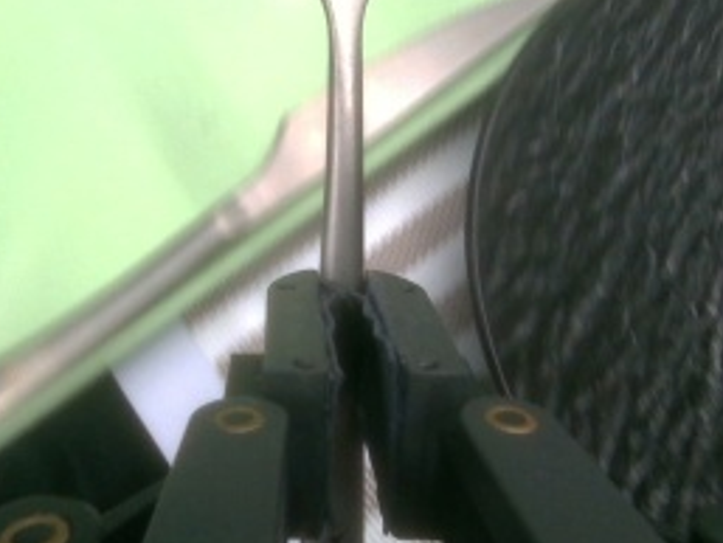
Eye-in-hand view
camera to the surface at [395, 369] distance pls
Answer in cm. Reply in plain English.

From where the picture was taken, the surface at [395, 369] is about 7.9 cm away.

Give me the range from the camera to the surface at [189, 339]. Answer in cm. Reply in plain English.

Measured from the camera, the surface at [189, 339] is 16.7 cm away.

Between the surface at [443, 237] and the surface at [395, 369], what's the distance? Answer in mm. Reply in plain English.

The segment joining the surface at [443, 237] and the surface at [395, 369] has a length of 103 mm.

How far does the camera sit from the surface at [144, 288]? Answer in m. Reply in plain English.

From the lens, the surface at [144, 288] is about 0.161 m away.

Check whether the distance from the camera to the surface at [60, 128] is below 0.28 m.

yes

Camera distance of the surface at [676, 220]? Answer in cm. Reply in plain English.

The distance between the lens and the surface at [676, 220] is 17.1 cm.

